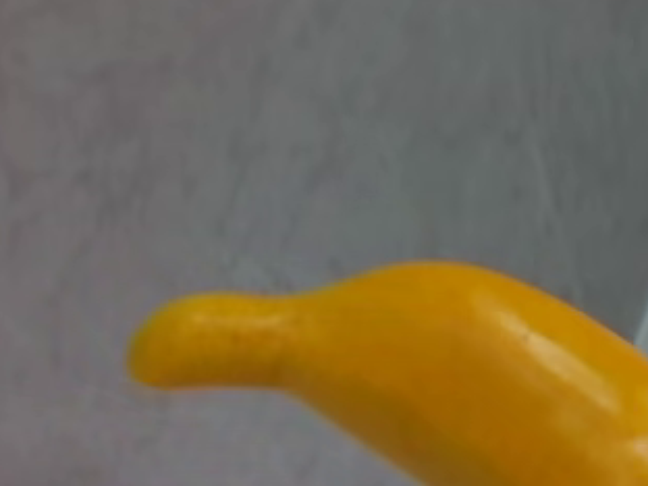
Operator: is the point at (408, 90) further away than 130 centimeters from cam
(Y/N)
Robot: N
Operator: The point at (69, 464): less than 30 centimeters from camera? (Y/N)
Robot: N
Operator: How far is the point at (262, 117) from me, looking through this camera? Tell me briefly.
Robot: Approximately 60.9 centimeters.
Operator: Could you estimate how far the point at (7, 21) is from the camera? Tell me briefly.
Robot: Estimated at 52.1 centimeters.
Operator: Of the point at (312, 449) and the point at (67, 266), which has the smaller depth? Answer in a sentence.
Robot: The point at (67, 266) sits closer.
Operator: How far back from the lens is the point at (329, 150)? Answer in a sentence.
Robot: It's 63.8 centimeters away.
